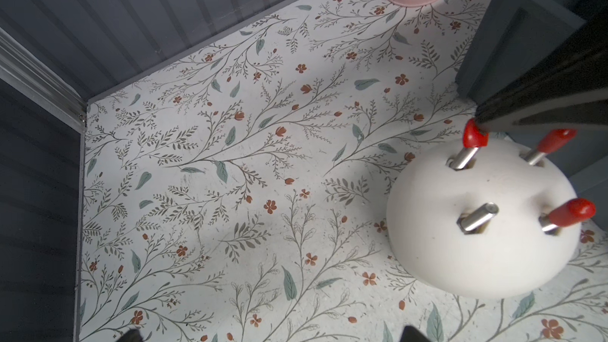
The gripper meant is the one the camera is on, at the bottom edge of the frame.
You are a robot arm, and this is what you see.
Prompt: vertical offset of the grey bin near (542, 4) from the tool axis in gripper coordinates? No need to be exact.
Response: It's 12 centimeters up in the gripper's frame.

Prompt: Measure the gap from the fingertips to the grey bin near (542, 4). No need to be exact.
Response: Close to 31 centimeters.

